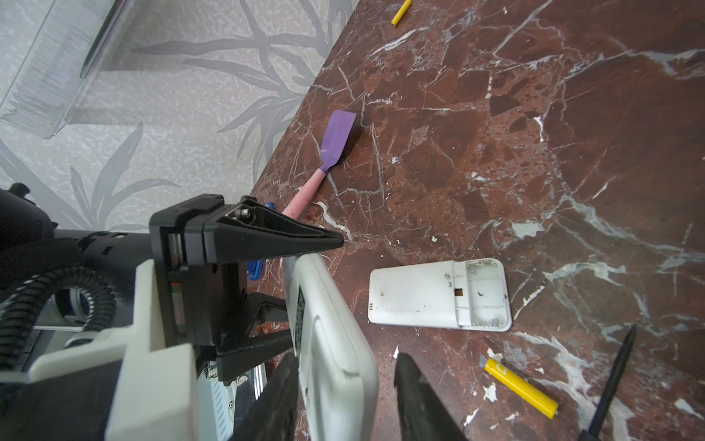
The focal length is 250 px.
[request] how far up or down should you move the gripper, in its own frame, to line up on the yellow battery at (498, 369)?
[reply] down by 0.086m
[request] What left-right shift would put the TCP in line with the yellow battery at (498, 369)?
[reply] right by 0.116m
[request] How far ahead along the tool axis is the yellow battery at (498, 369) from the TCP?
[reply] ~0.055m
